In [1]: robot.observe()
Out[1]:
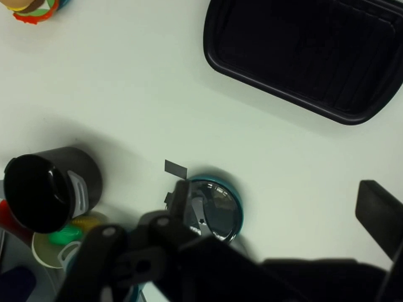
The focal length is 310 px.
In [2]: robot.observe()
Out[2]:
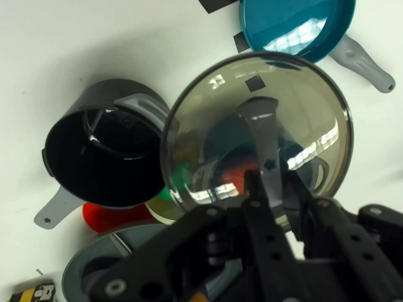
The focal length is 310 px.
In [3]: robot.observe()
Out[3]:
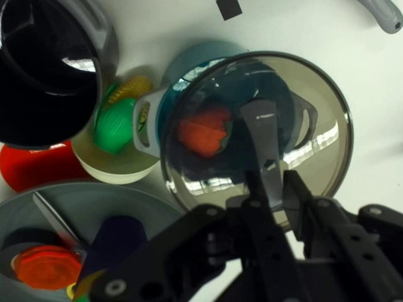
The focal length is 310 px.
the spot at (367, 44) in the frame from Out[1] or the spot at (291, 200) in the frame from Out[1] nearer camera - The spot at (367, 44) in the frame from Out[1].
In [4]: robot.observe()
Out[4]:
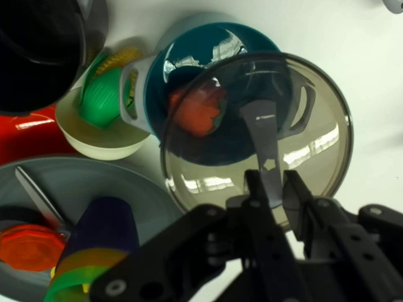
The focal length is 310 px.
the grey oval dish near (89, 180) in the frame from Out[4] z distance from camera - 33.1 centimetres.
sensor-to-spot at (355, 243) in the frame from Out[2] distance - 9.3 centimetres.
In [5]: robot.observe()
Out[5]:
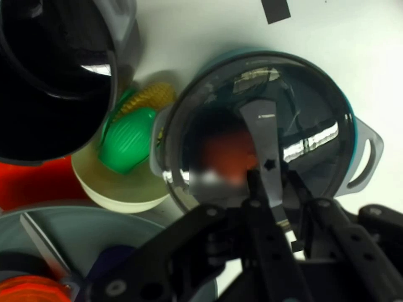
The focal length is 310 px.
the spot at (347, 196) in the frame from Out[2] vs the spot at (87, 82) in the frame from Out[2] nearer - The spot at (87, 82) in the frame from Out[2].
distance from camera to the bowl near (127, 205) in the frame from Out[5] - 20.9 centimetres.
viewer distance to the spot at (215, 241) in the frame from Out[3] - 11.7 centimetres.
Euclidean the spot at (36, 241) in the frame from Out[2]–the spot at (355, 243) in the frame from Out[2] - 44.3 centimetres.
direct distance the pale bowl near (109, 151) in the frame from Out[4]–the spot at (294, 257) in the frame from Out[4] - 19.3 centimetres.
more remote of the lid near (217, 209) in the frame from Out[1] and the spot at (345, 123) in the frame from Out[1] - The lid near (217, 209) in the frame from Out[1].
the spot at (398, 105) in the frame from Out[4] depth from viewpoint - 34.2 centimetres.
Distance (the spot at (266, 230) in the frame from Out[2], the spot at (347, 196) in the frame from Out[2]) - 41.2 centimetres.
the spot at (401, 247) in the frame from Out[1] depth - 9.1 centimetres.
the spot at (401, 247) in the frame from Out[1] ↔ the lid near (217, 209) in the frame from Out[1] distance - 36.1 centimetres.
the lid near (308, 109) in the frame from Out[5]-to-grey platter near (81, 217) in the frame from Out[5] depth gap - 10.9 centimetres.
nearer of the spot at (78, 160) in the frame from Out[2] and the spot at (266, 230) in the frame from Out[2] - The spot at (266, 230) in the frame from Out[2].
